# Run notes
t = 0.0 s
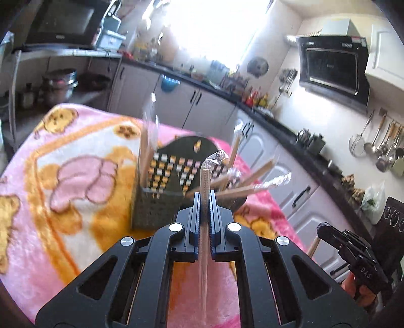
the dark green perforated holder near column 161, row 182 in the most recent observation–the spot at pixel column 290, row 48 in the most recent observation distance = 257.0 centimeters.
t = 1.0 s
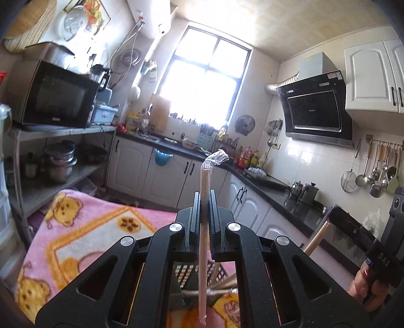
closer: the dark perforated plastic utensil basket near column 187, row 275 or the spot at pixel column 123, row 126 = The dark perforated plastic utensil basket near column 187, row 275.
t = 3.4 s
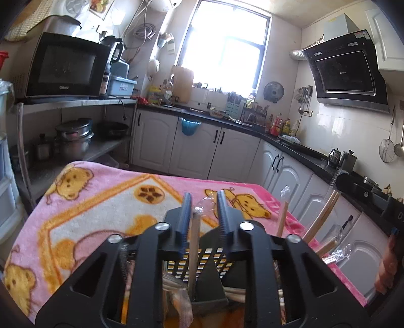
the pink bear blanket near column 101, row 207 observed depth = 31.1 centimeters.
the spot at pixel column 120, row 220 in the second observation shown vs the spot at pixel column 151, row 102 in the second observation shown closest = The spot at pixel column 120, row 220 in the second observation shown.
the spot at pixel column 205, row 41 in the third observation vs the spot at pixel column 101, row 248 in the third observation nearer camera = The spot at pixel column 101, row 248 in the third observation.
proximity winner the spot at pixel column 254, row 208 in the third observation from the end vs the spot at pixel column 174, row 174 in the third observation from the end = The spot at pixel column 174, row 174 in the third observation from the end.
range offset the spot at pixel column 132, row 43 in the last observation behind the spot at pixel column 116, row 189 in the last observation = 81.6 centimeters.
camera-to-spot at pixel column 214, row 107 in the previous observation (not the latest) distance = 216.4 centimeters.
